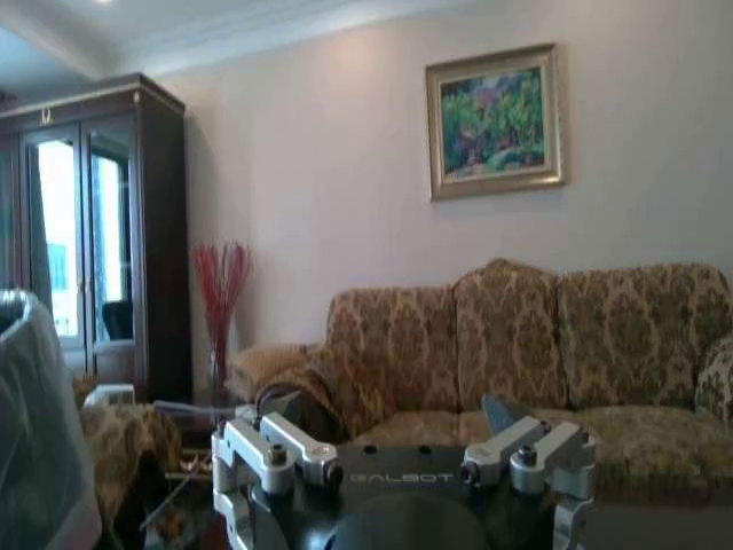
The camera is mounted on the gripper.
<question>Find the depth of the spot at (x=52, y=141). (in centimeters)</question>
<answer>256.7</answer>
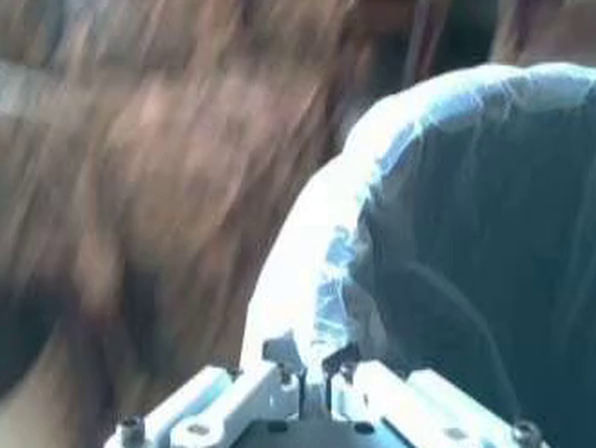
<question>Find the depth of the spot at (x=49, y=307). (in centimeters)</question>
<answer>66.8</answer>
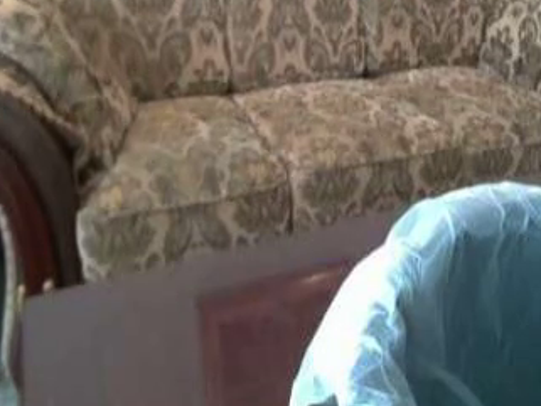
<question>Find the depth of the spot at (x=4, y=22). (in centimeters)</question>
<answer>137.4</answer>
